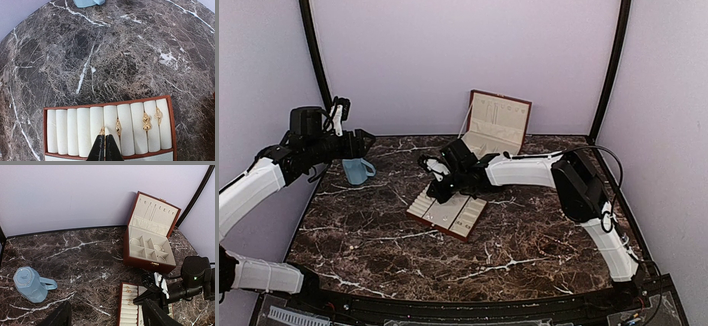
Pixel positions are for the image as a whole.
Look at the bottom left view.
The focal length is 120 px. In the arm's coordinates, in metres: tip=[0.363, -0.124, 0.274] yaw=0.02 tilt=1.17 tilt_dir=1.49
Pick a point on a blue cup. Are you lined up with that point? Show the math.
Blue cup: at (29, 284)
Where the gripper would land if it went straight down: (86, 323)
Error right in the picture ≈ -0.148 m
Error up in the picture ≈ 0.062 m
Picture right, in the arm's axes = (cos(yaw), sin(yaw)) = (cos(0.02), sin(0.02)) = (1.000, 0.020)
Picture up, in the arm's axes = (-sin(yaw), cos(yaw)) = (-0.020, 1.000)
Move = error right × picture right + error up × picture up = -0.148 × (1.000, 0.020) + 0.062 × (-0.020, 1.000) = (-0.149, 0.059) m
New position = tip + move = (0.363, -0.124) + (-0.149, 0.059) = (0.214, -0.065) m
Length of the move = √((-0.149)² + 0.059²) = 0.160 m
Lined up (within 0.02 m)? 0.160 ≥ 0.02, so no
